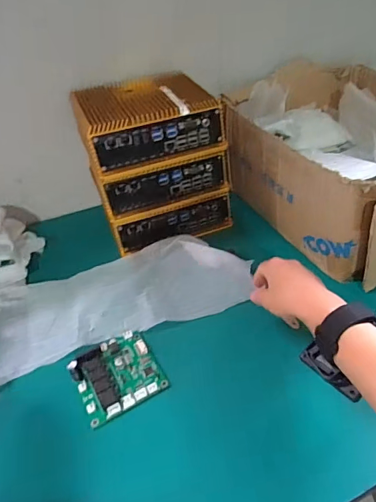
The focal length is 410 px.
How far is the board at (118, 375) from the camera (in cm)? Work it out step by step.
Endpoints: (80, 396), (154, 356)
Physical size ≈ 9.8 cm
Apparent size = √((154 - 80)² + (396 - 356)²) = 84 px
Depth = focal length × physical size / apparent size = 410 × 9.8 / 84 = 47.8 cm
